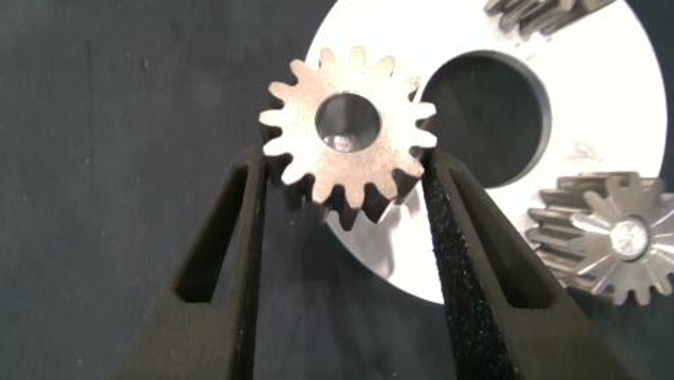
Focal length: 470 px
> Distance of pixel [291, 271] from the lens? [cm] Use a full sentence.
From the lens, pixel [291, 271] is about 17.7 cm away.
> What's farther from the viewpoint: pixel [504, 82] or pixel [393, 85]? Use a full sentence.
In this photo, of pixel [504, 82] and pixel [393, 85], the more distant one is pixel [504, 82].
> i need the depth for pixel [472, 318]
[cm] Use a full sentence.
Along the camera's viewing axis, pixel [472, 318] is 8.9 cm out.
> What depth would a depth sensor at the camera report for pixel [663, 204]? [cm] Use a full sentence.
The camera sees pixel [663, 204] at a depth of 15.7 cm.
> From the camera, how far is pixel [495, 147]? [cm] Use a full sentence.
Along the camera's viewing axis, pixel [495, 147] is 18.4 cm out.
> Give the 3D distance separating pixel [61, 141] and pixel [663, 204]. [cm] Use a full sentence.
The real-world distance between pixel [61, 141] and pixel [663, 204] is approximately 20.6 cm.
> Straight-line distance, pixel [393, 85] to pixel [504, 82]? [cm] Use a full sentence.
A string stretched from pixel [393, 85] to pixel [504, 82] would measure 8.7 cm.
